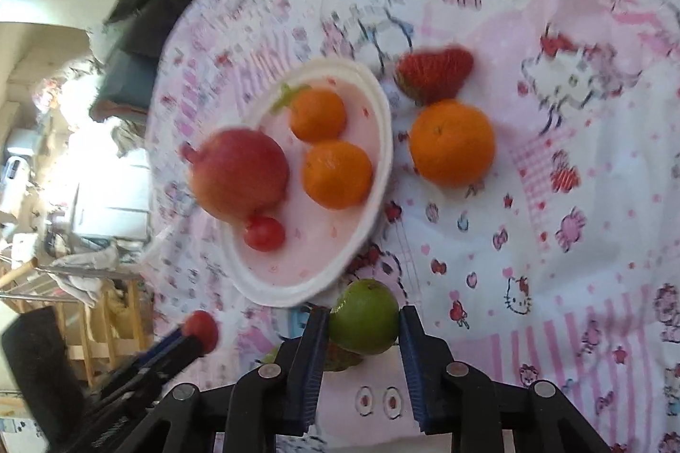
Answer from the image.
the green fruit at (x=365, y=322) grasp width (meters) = 0.027
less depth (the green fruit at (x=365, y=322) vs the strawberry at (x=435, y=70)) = green fruit
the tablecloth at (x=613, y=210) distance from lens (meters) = 0.090
